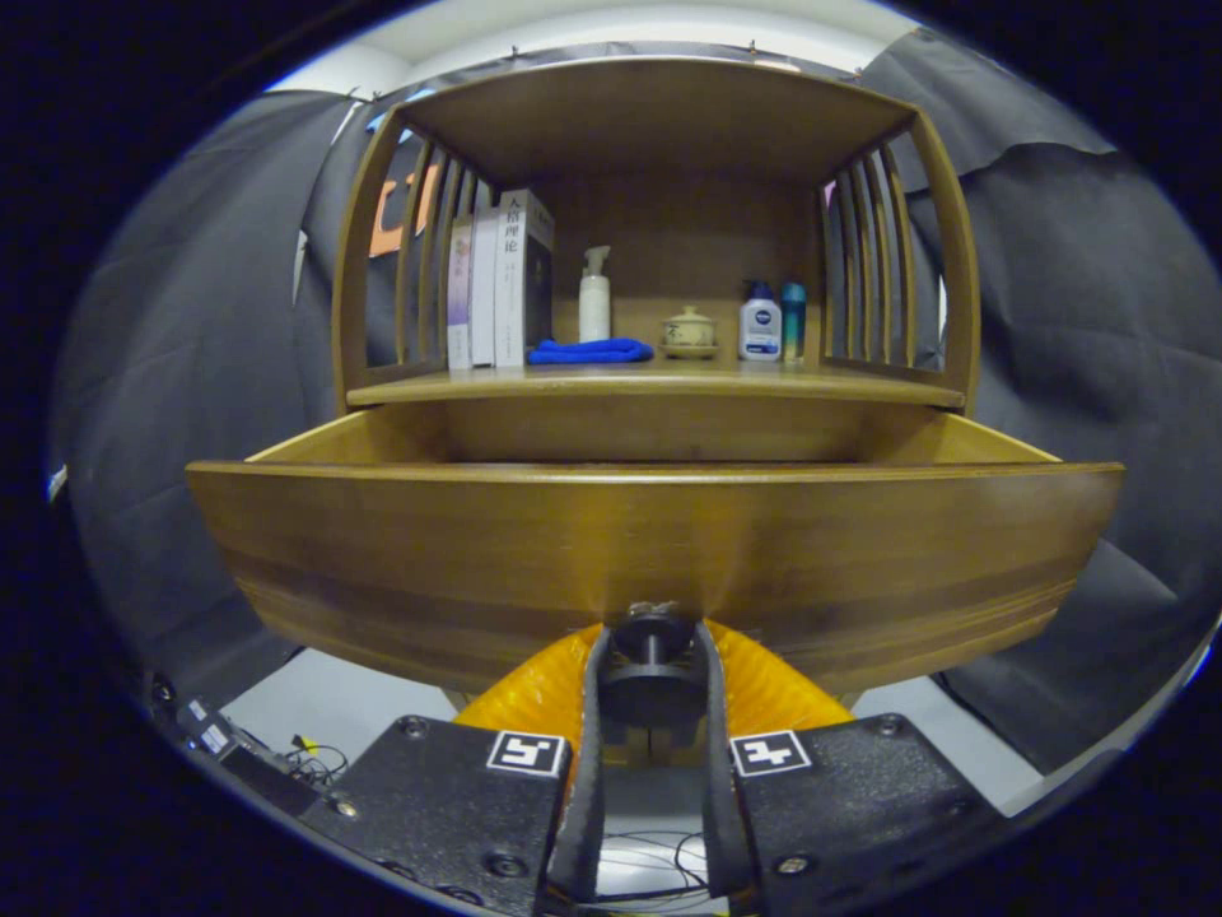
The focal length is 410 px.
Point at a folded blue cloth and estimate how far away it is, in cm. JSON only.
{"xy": [587, 350], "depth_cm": 46.1}
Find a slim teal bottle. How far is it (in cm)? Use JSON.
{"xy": [793, 320], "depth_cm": 55.5}
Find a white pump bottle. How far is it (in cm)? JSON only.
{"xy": [595, 296], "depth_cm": 52.5}
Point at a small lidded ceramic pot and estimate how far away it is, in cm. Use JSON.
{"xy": [689, 331], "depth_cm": 51.4}
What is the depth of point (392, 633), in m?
0.140
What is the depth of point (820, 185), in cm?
46.5
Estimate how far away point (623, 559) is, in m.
0.131
